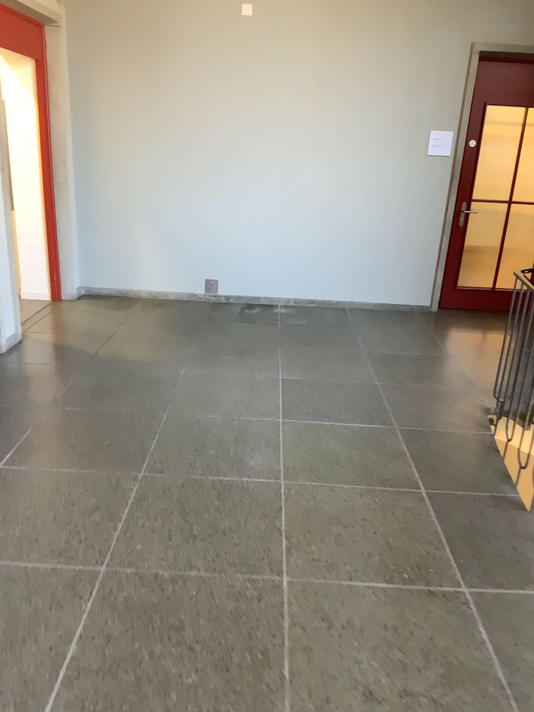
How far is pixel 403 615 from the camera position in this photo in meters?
2.10

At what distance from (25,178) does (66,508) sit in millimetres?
3101

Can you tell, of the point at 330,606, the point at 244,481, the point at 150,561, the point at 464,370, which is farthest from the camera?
the point at 464,370

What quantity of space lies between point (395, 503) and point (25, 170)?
12.4 ft

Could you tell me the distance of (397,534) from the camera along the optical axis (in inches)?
99.9

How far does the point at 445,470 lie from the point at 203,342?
2.30m

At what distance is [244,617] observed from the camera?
2.04 metres

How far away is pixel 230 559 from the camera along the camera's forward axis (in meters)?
2.32

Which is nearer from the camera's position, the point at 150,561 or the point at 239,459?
the point at 150,561

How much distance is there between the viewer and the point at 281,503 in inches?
106

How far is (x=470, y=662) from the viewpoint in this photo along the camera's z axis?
1918 mm

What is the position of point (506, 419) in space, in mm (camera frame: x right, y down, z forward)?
(1374, 410, 3387)

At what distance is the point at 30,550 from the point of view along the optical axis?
228cm

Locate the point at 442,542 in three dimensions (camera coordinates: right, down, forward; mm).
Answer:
(744, 819, 2498)

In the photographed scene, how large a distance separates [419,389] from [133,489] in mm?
2168

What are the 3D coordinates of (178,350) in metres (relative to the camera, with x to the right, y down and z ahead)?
(-0.67, 0.02, 4.52)

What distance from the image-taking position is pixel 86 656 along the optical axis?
185 cm

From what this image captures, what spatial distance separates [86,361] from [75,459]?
1.35 meters

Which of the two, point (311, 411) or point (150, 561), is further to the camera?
point (311, 411)

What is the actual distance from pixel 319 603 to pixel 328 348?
9.21ft

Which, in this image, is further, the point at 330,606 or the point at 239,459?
the point at 239,459

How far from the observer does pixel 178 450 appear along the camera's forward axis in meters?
3.10

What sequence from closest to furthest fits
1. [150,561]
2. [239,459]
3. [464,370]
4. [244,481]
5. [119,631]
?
[119,631], [150,561], [244,481], [239,459], [464,370]
